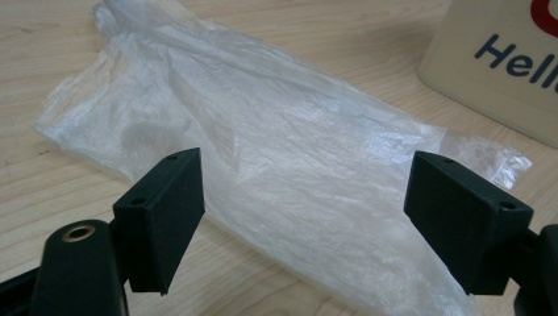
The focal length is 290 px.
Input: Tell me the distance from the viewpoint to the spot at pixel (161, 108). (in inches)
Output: Approximately 7.3 inches
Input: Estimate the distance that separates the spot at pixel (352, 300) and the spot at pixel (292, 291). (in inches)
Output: Approximately 1.0 inches
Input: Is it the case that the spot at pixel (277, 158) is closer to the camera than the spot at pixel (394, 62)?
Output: Yes
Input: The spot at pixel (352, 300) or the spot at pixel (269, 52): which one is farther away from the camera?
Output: The spot at pixel (269, 52)
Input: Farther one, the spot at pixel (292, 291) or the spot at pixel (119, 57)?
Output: The spot at pixel (119, 57)
